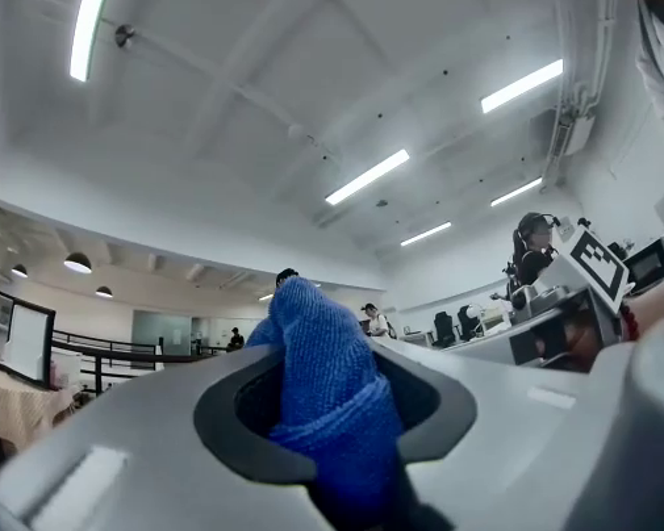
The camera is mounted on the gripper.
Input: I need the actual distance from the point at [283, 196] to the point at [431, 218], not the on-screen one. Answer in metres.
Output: about 3.72 metres
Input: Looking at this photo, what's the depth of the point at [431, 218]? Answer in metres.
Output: about 4.72 metres
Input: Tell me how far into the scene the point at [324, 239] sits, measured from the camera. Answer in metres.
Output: about 4.53 metres
